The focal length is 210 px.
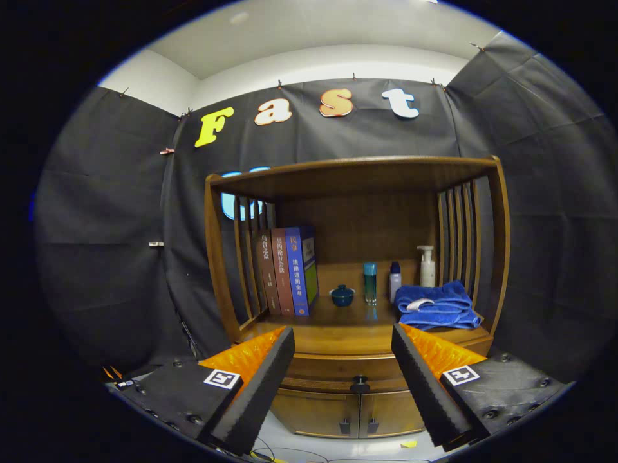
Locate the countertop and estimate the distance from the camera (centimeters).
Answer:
[337,332], 42.1 centimeters

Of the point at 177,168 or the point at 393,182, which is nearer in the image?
the point at 393,182

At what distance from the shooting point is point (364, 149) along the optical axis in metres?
1.114

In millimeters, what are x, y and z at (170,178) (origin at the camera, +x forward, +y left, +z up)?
(1334, 1098, 474)

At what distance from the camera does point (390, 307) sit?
51.6 centimetres

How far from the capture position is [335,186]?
527 mm

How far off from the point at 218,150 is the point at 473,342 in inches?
66.02

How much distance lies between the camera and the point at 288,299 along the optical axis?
543 millimetres

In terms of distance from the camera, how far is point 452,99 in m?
0.935

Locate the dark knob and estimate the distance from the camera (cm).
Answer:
[360,383], 28.7 cm

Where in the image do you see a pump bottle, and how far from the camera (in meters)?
(427, 266), 0.534 meters

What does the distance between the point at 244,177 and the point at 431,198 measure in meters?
0.567

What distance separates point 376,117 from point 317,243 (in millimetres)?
1044

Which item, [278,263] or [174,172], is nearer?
[278,263]

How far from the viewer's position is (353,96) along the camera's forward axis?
1.143 meters

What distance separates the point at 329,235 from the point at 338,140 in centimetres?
79.7

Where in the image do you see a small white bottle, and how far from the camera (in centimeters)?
[395,281], 54.8 centimeters

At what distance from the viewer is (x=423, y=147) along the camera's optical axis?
1032mm

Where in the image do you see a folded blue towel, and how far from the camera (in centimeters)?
[436, 307], 35.3 centimeters

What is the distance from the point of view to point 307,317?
519 mm

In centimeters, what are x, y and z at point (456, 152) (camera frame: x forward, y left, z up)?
(97.5, -87.6, 58.4)

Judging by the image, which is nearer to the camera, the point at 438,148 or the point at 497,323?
the point at 497,323

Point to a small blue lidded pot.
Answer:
(342, 296)
